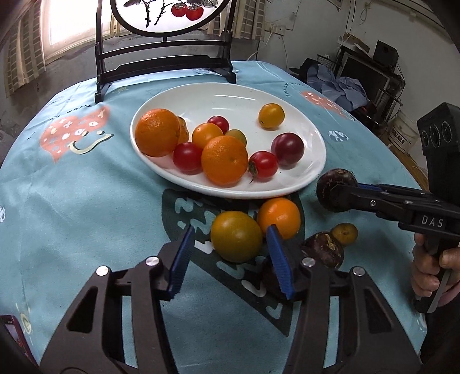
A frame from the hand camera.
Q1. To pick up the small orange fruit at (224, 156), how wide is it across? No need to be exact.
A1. 4 centimetres

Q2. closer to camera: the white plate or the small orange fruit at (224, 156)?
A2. the small orange fruit

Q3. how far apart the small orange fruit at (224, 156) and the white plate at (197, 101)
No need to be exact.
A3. 18 centimetres

